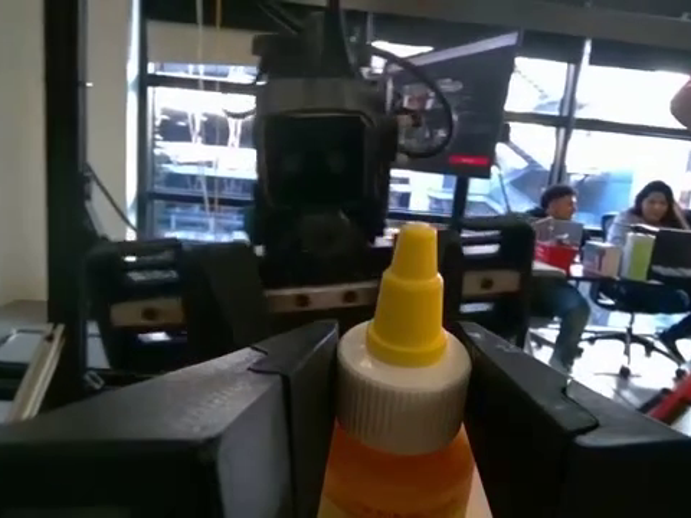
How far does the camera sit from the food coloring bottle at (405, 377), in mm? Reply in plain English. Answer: The food coloring bottle at (405, 377) sits about 83 mm away.
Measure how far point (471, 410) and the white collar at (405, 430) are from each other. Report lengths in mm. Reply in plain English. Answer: They're about 16 mm apart.
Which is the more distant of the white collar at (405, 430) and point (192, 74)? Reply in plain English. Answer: point (192, 74)
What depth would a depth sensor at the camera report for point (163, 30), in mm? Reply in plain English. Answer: I'd estimate 3094 mm.
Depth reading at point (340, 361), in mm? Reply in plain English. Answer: 89 mm from the camera.
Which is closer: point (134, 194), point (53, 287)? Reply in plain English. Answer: Point (53, 287) is closer to the camera.
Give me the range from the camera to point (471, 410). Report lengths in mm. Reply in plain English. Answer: 90 mm, roughly.
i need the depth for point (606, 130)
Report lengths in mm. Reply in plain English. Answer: Estimated at 3358 mm.
